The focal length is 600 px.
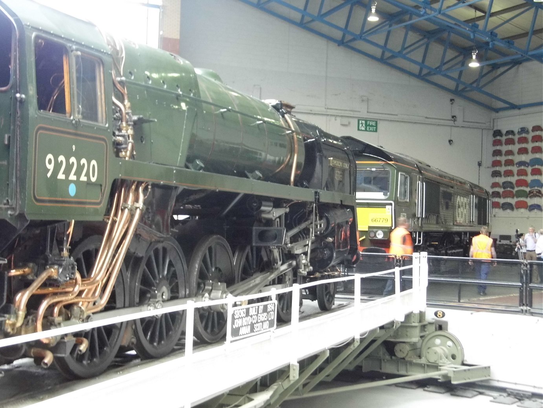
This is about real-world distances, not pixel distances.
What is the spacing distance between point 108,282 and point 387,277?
756 cm

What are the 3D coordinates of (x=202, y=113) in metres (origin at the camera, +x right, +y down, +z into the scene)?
(-0.71, -0.93, 6.14)

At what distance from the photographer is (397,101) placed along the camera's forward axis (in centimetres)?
2506

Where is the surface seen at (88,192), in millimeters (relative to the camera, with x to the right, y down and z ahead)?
(-1359, -85, 4438)

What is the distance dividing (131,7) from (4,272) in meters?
14.2

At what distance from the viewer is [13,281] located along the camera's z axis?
4.28 m

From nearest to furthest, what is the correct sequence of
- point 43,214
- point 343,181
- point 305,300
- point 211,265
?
point 43,214 → point 211,265 → point 343,181 → point 305,300

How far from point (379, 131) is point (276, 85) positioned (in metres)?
4.98

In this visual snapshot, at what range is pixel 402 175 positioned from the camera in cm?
1488

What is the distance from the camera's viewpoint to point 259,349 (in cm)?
589

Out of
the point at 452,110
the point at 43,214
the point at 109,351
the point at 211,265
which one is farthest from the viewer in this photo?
the point at 452,110

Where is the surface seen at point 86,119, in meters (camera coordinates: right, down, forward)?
(-1.38, -0.63, 4.45)

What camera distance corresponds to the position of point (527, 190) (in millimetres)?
26828

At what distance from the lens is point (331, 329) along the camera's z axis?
7504 mm

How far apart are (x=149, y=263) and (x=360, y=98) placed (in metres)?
19.8

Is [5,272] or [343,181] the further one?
[343,181]

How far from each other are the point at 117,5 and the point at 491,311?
12.2 metres

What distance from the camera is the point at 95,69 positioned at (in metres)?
4.62

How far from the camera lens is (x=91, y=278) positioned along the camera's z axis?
4551 millimetres

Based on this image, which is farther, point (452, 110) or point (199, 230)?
point (452, 110)

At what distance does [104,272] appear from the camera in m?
4.66

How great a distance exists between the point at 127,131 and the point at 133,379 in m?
1.98

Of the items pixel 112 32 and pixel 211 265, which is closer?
pixel 112 32
